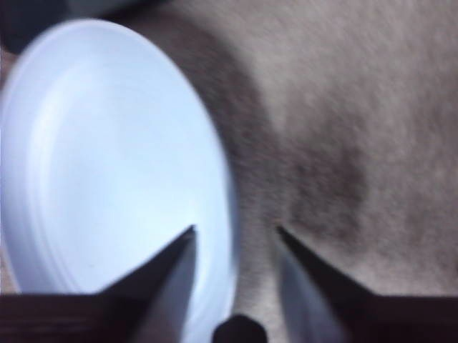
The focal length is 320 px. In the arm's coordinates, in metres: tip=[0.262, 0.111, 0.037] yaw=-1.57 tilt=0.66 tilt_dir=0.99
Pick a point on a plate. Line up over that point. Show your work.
Plate: at (115, 163)
Going straight down, the gripper lands at: (268, 235)
Gap right in the image ≈ -0.090 m
Gap up in the image ≈ 0.031 m
Image right, in the arm's axes = (cos(yaw), sin(yaw)) = (cos(-1.57), sin(-1.57)) = (0.001, -1.000)
Image up, in the arm's axes = (-sin(yaw), cos(yaw)) = (1.000, 0.001)
Move = gap right * image right + gap up * image up = -0.090 * (0.001, -1.000) + 0.031 * (1.000, 0.001) = (0.031, 0.090) m
Target = tip + move = (0.262, 0.111) + (0.031, 0.090) = (0.293, 0.201) m
Length of the move = sqrt(0.031^2 + 0.090^2) = 0.095 m
Lined up to begin with (within 0.02 m)? 0.095 >= 0.02, so no
